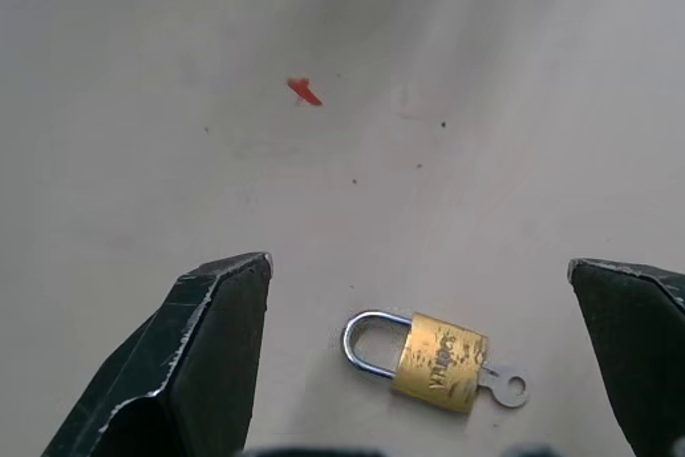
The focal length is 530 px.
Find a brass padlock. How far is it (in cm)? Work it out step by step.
Pixel: (433, 359)
Endpoints: (344, 332), (526, 392)
Apparent size = sqrt((526 - 344)^2 + (392 - 332)^2) = 192 px
Physical size: about 5.5 cm
Depth = focal length * physical size / apparent size = 530 * 5.5 / 192 = 15.2 cm
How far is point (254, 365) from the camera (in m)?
0.090
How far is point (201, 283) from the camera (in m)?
0.075
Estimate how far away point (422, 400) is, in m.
0.148
